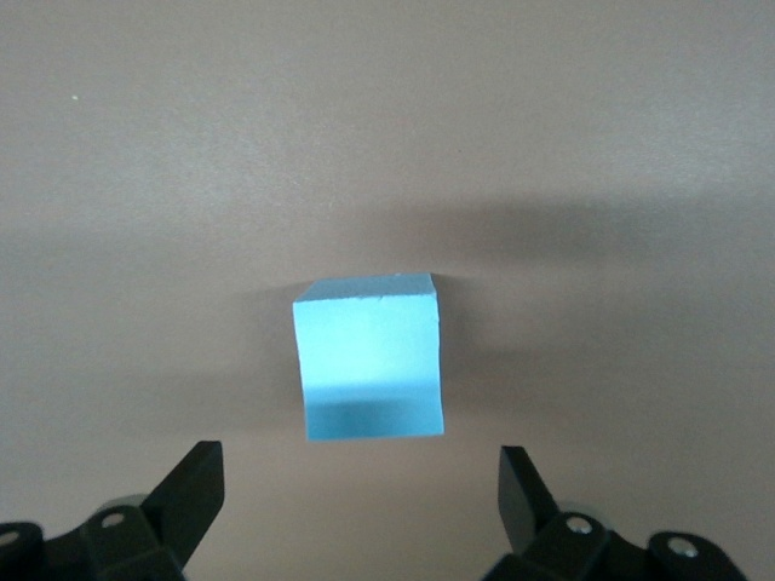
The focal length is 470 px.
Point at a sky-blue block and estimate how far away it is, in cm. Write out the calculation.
Position in the image: (367, 329)
Endpoints: (299, 360), (438, 353)
Apparent size = sqrt((438 - 299)**2 + (360 - 353)**2) = 139 px
Real size ~ 5.6 cm
Depth = focal length * real size / apparent size = 470 * 5.6 / 139 = 18.9 cm
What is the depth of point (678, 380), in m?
0.251
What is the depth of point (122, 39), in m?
0.221
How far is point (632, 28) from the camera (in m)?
0.217
